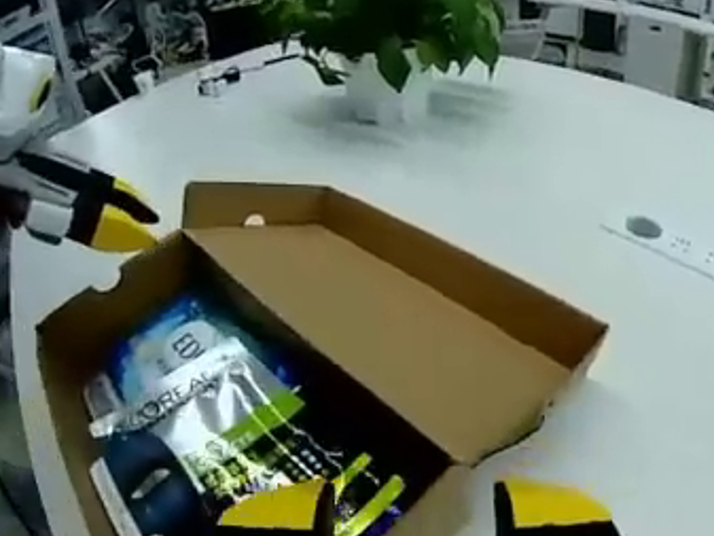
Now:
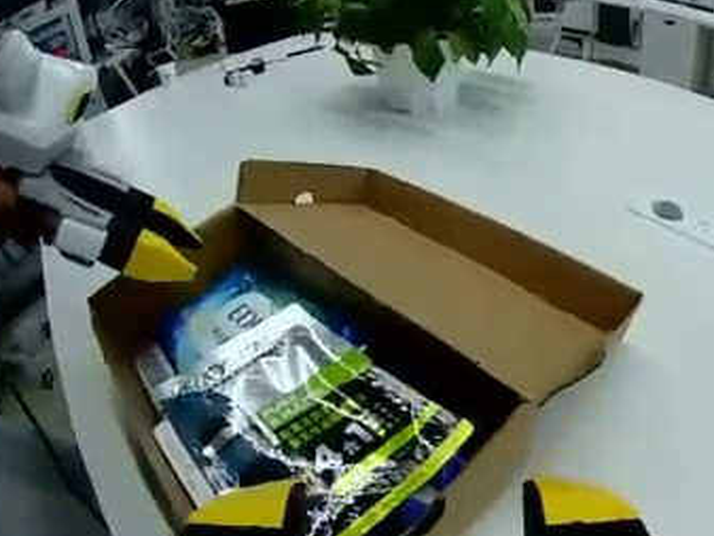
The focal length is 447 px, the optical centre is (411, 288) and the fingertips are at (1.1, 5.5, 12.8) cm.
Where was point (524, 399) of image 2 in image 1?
[454, 461]
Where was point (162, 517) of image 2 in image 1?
out of view
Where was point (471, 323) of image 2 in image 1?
[409, 366]
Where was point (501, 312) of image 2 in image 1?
[450, 347]
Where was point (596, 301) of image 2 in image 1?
[557, 334]
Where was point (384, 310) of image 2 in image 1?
[315, 354]
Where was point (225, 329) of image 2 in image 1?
[169, 360]
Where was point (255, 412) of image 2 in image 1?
[184, 454]
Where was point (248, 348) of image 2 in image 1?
[186, 384]
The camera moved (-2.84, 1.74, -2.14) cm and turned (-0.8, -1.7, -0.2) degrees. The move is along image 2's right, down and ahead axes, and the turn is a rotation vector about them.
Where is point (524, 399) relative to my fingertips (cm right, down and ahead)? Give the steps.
Match in image 1: (454, 461)
Lens distortion: small
Without the rotation = (454, 461) rotated by (0.8, 1.7, 0.2) degrees = (467, 455)
Parallax in x = 467 - 524 = -57 px
Pixels from centre = 467 - 411 = 56 px
Depth = (focal length * move right - pixels from centre * move ahead) / parallax = (447 * (-2.84) - 56 * (-2.14)) / (-57) = (-1269.48 - (-119.84)) / (-57) = -1149.64 / (-57) = 20.2 cm
Right of the camera ~ 5.3 cm
Down from the camera ~ 5.2 cm
From the fingertips = (right, down, depth) - fingertips = (5.3, 5.2, 20.2) - (1.1, 5.5, 12.8) = (4.2, -0.3, 7.4) cm
If I closed now, would that point be between the fingertips? no
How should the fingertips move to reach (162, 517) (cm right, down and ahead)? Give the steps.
Match in image 1: out of view, so can't triangulate
Depth ~ 24.1 cm
Right of the camera ~ -17.0 cm
Down from the camera ~ 15.7 cm
From the fingertips = (right, down, depth) - fingertips = (-17.0, 15.7, 24.1) - (1.1, 5.5, 12.8) = (-18.1, 10.2, 11.3) cm
If I closed now, would that point be between the fingertips? no
